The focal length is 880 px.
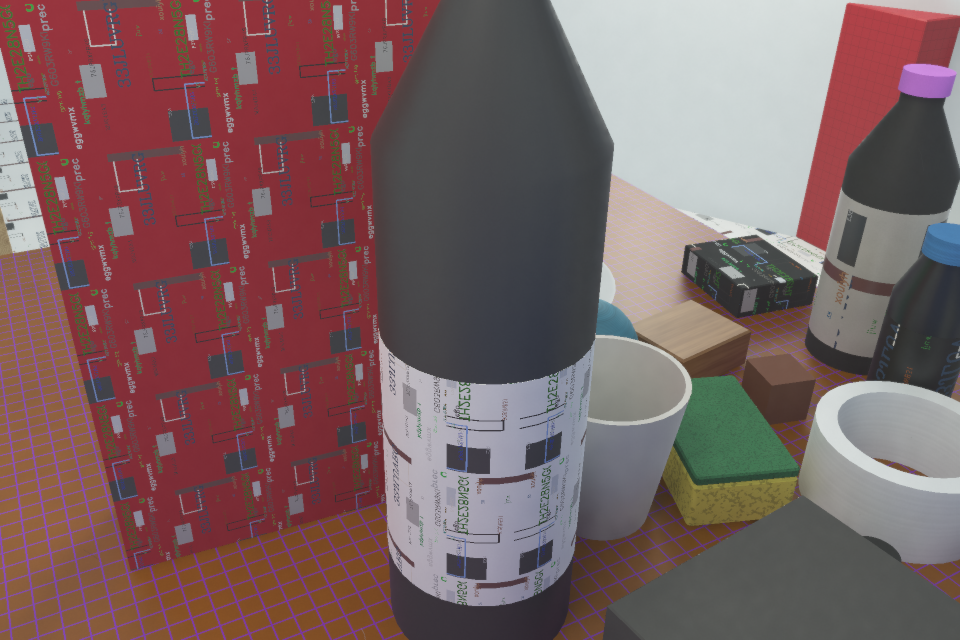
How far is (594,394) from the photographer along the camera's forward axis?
0.50m

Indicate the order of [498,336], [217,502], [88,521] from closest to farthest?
[498,336]
[217,502]
[88,521]

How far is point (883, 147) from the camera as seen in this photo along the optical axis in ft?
1.81

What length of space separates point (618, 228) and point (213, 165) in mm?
514

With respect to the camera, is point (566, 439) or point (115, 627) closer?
point (566, 439)

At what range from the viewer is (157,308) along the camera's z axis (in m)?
0.39

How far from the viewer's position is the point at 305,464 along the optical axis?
0.46 meters

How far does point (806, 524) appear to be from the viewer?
0.42 m

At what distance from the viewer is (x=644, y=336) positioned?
59.8cm

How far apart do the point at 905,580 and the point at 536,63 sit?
281 mm

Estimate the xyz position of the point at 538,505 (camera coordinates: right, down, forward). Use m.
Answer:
(0.024, 0.075, 0.359)

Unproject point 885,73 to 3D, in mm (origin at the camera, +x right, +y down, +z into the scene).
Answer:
(1203, -731, 2624)

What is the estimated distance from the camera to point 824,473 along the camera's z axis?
477 millimetres

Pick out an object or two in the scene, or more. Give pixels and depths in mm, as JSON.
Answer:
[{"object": "bottle", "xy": [924, 318], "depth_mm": 502}]

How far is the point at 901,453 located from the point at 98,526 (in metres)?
0.46

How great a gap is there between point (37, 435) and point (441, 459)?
1.054 ft

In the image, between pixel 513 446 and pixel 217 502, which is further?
pixel 217 502

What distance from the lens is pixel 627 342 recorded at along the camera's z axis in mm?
484
